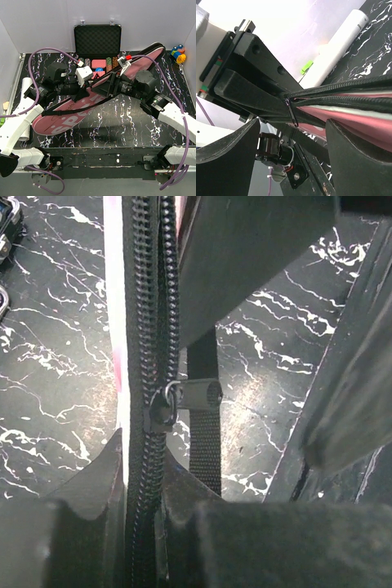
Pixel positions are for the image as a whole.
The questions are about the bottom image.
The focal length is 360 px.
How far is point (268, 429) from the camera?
440 mm

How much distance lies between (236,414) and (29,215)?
1.189 feet

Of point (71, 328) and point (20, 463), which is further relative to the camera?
point (71, 328)

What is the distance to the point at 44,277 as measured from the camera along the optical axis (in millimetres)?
418

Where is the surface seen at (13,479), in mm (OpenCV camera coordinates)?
(-207, 100, 375)

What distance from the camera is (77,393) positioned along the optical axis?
404 millimetres

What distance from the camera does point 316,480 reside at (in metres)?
0.44

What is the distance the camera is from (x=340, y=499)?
0.44 meters

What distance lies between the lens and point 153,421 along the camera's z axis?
81 mm

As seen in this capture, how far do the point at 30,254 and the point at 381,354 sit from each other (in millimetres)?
458

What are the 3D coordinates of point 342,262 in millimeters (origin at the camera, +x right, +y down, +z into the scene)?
(188, -169, 493)

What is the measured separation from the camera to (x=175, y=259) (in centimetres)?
8.3

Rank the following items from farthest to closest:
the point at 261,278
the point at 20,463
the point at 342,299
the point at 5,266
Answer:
the point at 342,299
the point at 5,266
the point at 20,463
the point at 261,278

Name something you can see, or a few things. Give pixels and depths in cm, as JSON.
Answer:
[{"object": "zip slider", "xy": [163, 400], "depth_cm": 8.2}]

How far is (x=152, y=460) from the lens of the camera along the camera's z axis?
83 mm

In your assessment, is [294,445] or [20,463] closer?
[20,463]

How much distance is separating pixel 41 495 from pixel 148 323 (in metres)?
0.37

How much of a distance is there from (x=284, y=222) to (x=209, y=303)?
3.5 centimetres
